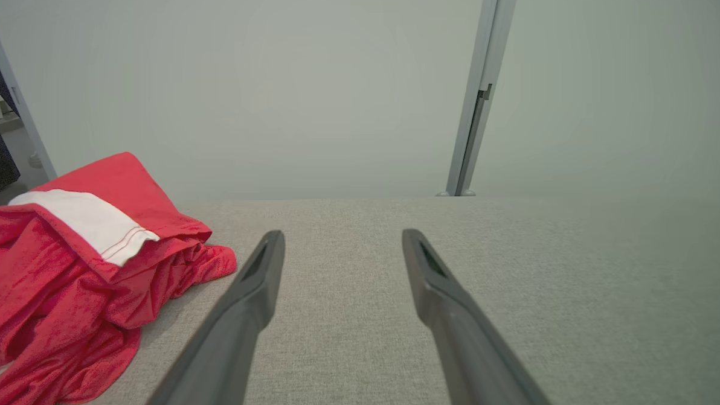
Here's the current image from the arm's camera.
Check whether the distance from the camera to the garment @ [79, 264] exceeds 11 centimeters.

yes

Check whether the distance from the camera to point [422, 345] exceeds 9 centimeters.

yes

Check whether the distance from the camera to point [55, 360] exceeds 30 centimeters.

no

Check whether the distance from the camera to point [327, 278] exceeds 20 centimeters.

yes

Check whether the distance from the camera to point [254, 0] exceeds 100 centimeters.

no

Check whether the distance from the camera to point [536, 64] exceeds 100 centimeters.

no

